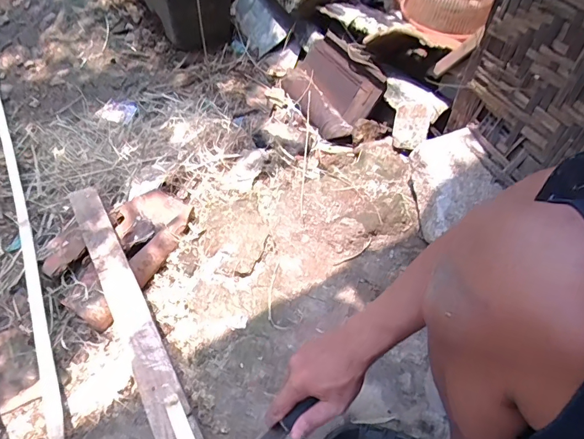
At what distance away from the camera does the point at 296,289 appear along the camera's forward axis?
2.570ft

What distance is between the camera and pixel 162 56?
1.232m

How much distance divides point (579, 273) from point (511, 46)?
629 millimetres

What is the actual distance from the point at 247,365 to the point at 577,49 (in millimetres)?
697

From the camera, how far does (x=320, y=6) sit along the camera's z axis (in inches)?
45.25

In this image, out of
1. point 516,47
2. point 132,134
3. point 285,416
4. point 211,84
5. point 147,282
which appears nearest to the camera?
point 285,416

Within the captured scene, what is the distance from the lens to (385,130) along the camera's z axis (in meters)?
1.037

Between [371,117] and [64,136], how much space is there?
766mm

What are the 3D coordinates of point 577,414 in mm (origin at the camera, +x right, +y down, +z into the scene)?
(151, 103, 225)

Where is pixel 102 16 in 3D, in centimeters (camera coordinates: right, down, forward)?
(-59.0, -63.3, 132.3)

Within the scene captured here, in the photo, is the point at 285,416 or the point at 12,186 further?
the point at 12,186

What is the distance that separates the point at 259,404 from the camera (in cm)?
65.1

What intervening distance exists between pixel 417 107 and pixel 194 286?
0.632 meters

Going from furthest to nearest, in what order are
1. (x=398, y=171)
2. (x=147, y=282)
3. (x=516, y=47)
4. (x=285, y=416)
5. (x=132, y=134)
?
(x=132, y=134) > (x=398, y=171) > (x=147, y=282) > (x=516, y=47) > (x=285, y=416)

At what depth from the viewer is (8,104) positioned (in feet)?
3.696

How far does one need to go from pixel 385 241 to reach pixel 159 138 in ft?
1.959

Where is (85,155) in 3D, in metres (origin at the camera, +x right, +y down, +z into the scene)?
(-0.497, -0.155, 1.022)

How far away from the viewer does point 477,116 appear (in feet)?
2.781

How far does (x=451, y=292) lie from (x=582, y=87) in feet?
1.852

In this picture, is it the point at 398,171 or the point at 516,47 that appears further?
the point at 398,171

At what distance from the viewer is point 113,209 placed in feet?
2.987

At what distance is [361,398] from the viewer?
0.650m

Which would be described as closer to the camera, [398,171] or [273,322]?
[273,322]
